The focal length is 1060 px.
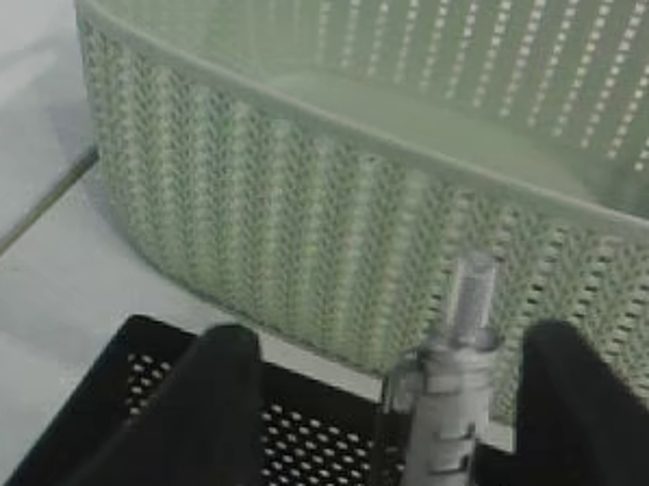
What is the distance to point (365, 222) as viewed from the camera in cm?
26.0

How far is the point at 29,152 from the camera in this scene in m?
0.36

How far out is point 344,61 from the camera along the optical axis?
40.4 centimetres

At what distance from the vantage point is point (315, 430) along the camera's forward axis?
0.17m

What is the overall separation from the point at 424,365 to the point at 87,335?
175mm

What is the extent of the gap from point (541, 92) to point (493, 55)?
22mm

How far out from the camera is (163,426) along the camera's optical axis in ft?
0.32

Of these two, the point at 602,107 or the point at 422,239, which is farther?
the point at 602,107

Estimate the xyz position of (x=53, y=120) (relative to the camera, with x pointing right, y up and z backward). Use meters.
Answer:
(-0.094, 0.043, -0.375)

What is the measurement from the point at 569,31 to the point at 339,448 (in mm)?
242

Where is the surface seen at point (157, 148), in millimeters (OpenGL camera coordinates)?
(-43, 25, -278)

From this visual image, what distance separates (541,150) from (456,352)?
9.99 inches

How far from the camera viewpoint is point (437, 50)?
0.39 m

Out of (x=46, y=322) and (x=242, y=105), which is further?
(x=46, y=322)

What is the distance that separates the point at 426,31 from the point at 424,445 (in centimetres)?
26.1

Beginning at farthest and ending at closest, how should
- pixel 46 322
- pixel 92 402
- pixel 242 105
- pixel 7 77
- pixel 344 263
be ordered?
pixel 7 77 → pixel 46 322 → pixel 344 263 → pixel 242 105 → pixel 92 402

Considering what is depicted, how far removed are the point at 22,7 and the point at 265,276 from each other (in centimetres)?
19.4

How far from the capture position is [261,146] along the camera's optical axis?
0.843 feet

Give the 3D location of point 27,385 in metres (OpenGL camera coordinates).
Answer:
(-0.079, -0.037, -0.295)

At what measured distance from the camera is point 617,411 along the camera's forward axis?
9.8 centimetres

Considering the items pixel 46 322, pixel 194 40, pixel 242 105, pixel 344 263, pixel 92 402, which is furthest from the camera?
pixel 194 40

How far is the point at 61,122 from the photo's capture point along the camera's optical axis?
1.229ft

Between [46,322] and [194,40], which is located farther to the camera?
[194,40]
